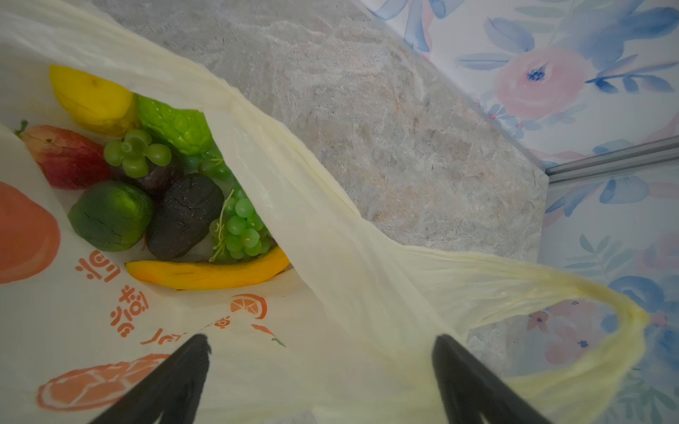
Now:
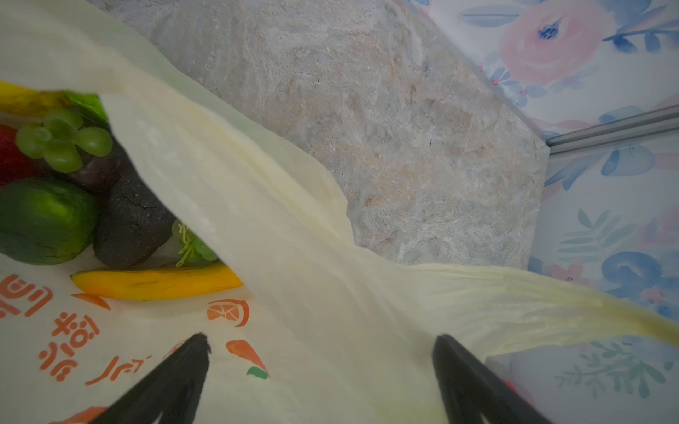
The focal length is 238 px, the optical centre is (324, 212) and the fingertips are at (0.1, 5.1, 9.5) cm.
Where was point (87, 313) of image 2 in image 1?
[141, 290]
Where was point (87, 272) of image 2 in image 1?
[138, 261]
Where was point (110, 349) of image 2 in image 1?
[156, 322]
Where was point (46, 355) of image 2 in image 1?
[115, 315]
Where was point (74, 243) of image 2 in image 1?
[135, 234]
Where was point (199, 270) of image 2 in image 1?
[228, 266]
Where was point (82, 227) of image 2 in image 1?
[142, 221]
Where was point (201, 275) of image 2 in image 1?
[230, 270]
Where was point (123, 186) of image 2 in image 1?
[175, 190]
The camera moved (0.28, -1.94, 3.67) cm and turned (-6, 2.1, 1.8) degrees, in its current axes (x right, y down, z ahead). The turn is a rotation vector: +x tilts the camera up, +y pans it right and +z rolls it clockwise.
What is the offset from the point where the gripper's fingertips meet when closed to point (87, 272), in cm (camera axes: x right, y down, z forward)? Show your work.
In image 1: (138, 261)
Lens distortion: small
Without the rotation = (138, 261) rotated by (6, -2.1, -1.8) degrees = (128, 243)
Disparity in x = 128 - 87 = 41 px
Pixels from centre = 128 - 324 = -196 px
Depth = (focal length * move right - pixels from centre * move ahead) / disparity = (238 * 0.28 - (-196) * 3.67) / 41 = (66.64 - (-719.32)) / 41 = 785.96 / 41 = 19.2 cm
Right of the camera ~ -19.2 cm
Down from the camera ~ 4.5 cm
Offset = (right, down, depth) - fingertips = (-19.2, 4.5, 19.2) - (0.1, 5.1, 9.5) = (-19.3, -0.6, 9.7) cm
Between the fingers? no
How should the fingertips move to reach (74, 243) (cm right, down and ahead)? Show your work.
In image 1: (135, 234)
Lens distortion: small
Without the rotation = (135, 234) rotated by (6, -2.1, -1.8) degrees = (122, 216)
Disparity in x = 122 - 74 = 48 px
Pixels from centre = 122 - 324 = -202 px
Depth = (focal length * move right - pixels from centre * move ahead) / disparity = (238 * 0.28 - (-202) * 3.67) / 48 = (66.64 - (-741.34)) / 48 = 807.98 / 48 = 16.8 cm
Right of the camera ~ -17.7 cm
Down from the camera ~ 2.0 cm
Offset = (right, down, depth) - fingertips = (-17.7, 2.0, 16.8) - (0.1, 5.1, 9.5) = (-17.8, -3.1, 7.3) cm
Between the fingers? no
